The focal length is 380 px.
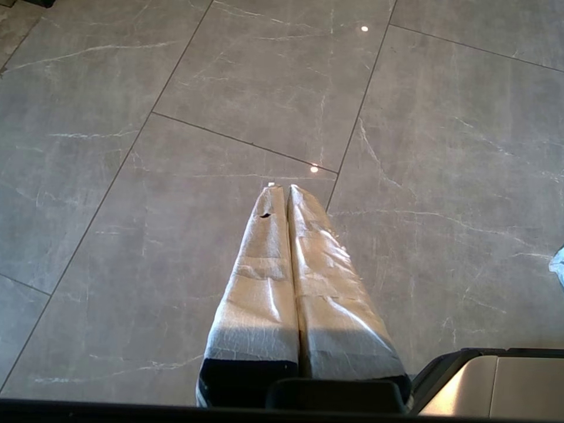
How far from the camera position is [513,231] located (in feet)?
2.48

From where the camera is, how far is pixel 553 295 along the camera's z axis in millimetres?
715

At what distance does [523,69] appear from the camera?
896 mm

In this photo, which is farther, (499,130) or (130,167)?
(499,130)

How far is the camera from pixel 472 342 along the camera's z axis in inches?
26.55

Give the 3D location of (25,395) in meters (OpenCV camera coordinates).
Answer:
(-0.414, 0.296, 0.571)

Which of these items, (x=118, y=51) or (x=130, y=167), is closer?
(x=130, y=167)

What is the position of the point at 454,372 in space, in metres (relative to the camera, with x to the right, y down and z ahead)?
(0.181, 0.171, 0.418)

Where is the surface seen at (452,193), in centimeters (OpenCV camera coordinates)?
(32.8, -3.5, 77.3)

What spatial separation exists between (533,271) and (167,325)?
0.66 m

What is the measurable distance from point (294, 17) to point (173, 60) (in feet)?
1.00

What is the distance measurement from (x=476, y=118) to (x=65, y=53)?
3.018 feet

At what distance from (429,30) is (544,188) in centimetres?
43.3

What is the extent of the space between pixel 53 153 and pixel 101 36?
1.037ft

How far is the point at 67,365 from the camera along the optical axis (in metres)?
0.61

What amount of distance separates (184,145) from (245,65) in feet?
0.78

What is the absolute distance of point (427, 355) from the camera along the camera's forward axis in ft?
2.16

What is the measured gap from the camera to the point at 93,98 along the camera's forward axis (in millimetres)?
798

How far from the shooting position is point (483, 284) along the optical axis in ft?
2.34

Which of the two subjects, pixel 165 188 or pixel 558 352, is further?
pixel 165 188

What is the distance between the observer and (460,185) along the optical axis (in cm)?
78.2

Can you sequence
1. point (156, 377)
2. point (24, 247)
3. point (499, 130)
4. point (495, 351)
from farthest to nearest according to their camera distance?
point (499, 130) > point (24, 247) > point (156, 377) > point (495, 351)

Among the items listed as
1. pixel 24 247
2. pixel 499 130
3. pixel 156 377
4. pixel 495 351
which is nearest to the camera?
pixel 495 351
